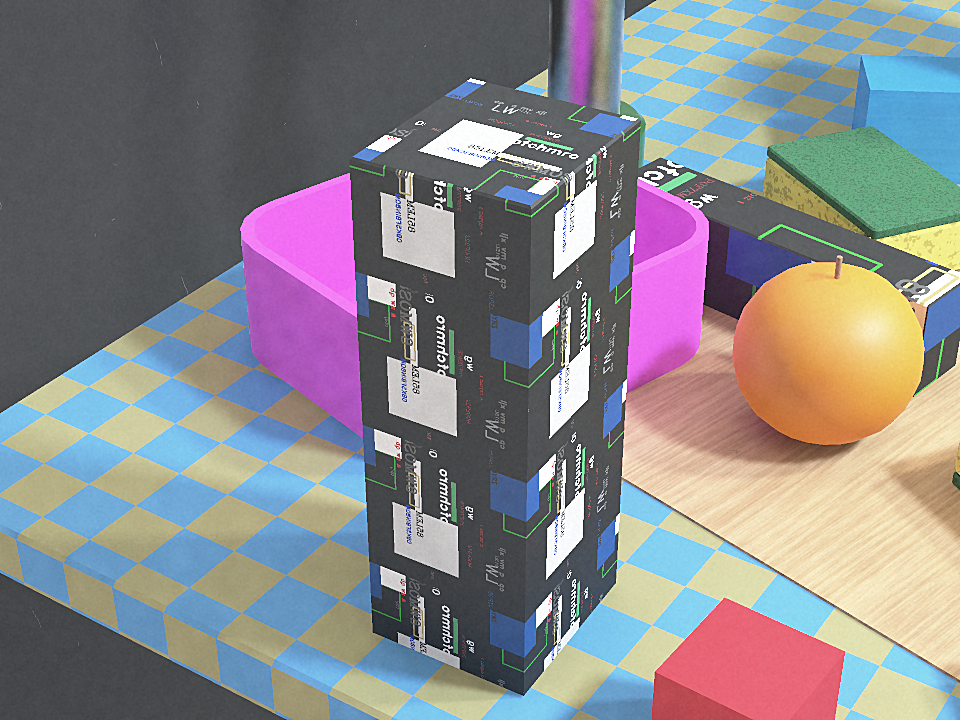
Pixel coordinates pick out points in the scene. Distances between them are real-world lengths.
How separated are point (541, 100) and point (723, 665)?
198mm

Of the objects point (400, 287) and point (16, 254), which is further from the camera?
point (16, 254)

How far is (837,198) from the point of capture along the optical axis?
855 mm

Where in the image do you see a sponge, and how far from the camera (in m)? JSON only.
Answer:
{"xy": [869, 191], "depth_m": 0.861}

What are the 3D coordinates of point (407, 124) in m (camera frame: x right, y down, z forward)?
(-0.024, -0.077, 0.548)

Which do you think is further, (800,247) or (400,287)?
(800,247)

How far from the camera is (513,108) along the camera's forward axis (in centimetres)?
55.8

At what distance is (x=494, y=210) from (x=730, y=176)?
0.48 meters

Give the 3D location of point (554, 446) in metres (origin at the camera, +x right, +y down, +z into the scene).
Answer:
(0.025, 0.029, 0.566)

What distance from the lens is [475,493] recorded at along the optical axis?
0.57 metres

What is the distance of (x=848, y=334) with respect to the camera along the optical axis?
690 mm

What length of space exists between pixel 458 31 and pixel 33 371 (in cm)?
44.4

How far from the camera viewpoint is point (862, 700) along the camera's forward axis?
0.61 metres

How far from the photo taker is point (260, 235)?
2.585 ft

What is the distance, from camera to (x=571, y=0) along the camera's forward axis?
0.89 meters

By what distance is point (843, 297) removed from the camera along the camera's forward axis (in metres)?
0.70

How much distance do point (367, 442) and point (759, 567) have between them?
0.18 meters

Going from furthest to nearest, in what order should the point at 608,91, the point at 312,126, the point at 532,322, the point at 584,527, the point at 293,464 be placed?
the point at 312,126 > the point at 608,91 > the point at 293,464 > the point at 584,527 > the point at 532,322
